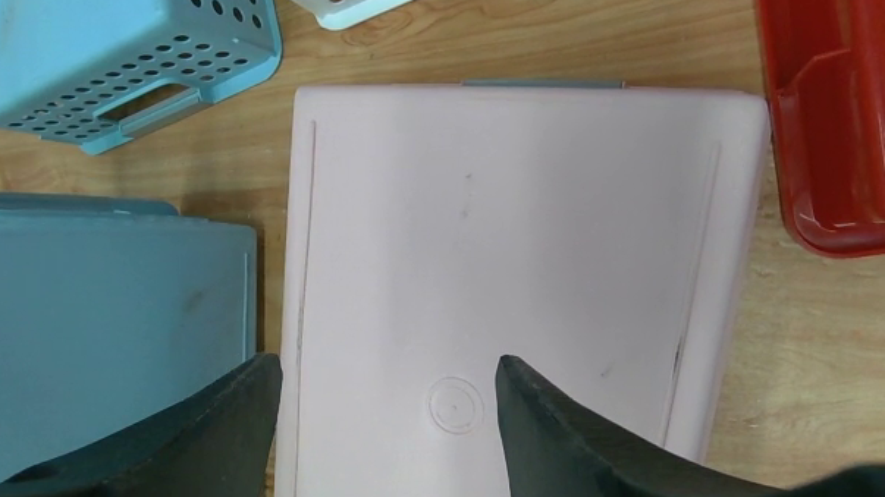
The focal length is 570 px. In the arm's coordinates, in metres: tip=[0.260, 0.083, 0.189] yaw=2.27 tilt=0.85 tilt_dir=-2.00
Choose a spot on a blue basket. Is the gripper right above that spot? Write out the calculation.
Blue basket: pixel (87, 47)
Spot straight below the gripper: (494, 317)
Offset right in the image ≈ -0.237 m
Offset up in the image ≈ 0.136 m
Image right, in the arm's axes = (cos(yaw), sin(yaw)) = (cos(2.27), sin(2.27)) = (-0.644, 0.765)
Image up, in the arm's axes = (-sin(yaw), cos(yaw)) = (-0.765, -0.644)
Move = offset right × image right + offset up × image up = -0.237 × (-0.644, 0.765) + 0.136 × (-0.765, -0.644) = (0.049, -0.269) m
Goal = tip + move = (0.260, 0.083) + (0.049, -0.269) = (0.309, -0.186) m
Distance to move = √(0.049² + (-0.269)²) = 0.273 m
Lined up (within 0.02 m)? 0.273 ≥ 0.02, so no
